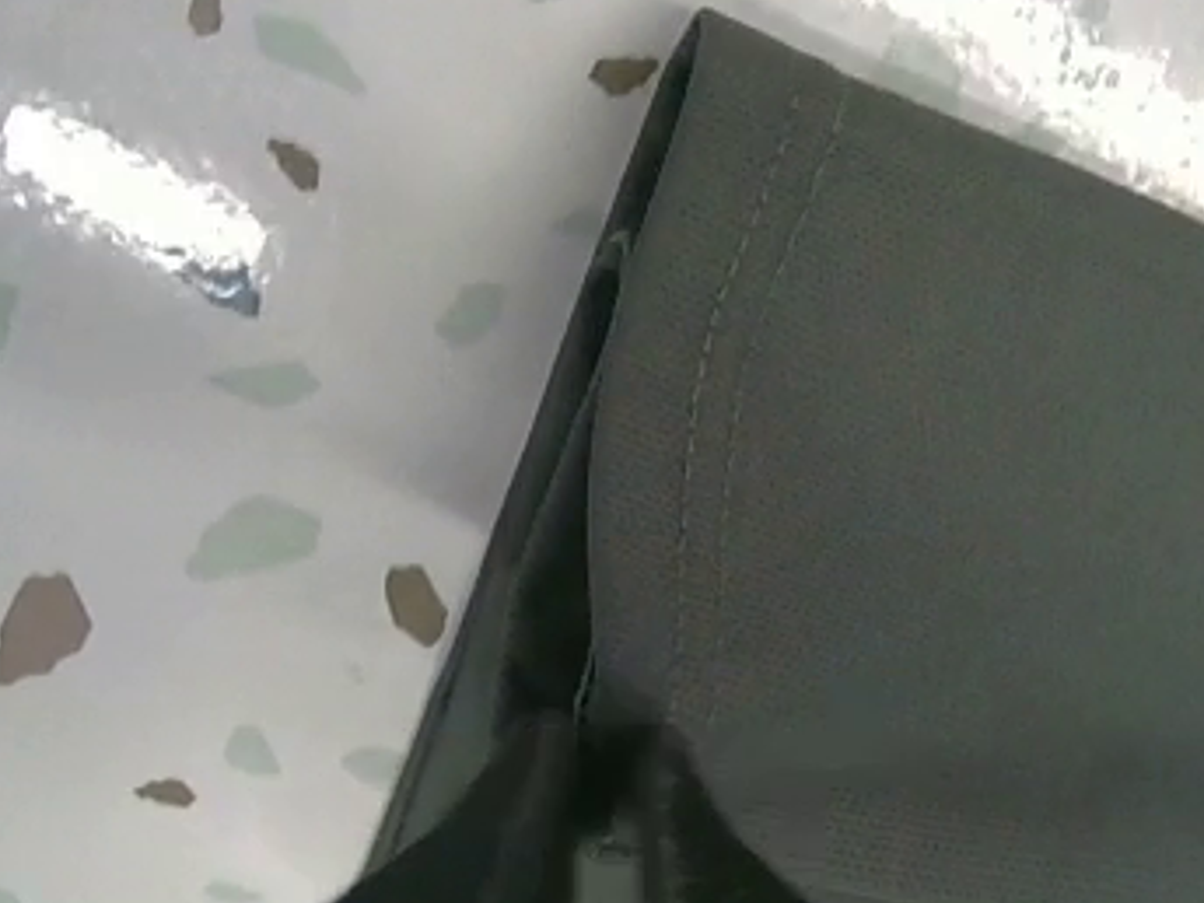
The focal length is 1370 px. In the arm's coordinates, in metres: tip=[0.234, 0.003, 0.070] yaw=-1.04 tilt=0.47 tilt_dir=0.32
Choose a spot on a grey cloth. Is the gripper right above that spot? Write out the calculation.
Grey cloth: at (1174, 645)
Spot straight below the gripper: (578, 527)
Gap right in the picture ~ 0.096 m
Gap up in the picture ~ -0.023 m
Picture right, in the arm's axes = (cos(yaw), sin(yaw)) = (cos(-1.04), sin(-1.04)) = (0.506, -0.862)
Picture up, in the arm's axes = (-sin(yaw), cos(yaw)) = (0.862, 0.506)
Move = gap right * picture right + gap up * picture up = 0.096 * (0.506, -0.862) + (-0.023) * (0.862, 0.506) = (0.029, -0.094) m
Goal = tip + move = (0.234, 0.003) + (0.029, -0.094) = (0.263, -0.091) m
Length of the move = sqrt(0.029**2 + (-0.094)**2) = 0.098 m
Lined up (within 0.02 m)? 0.098 >= 0.02, so no
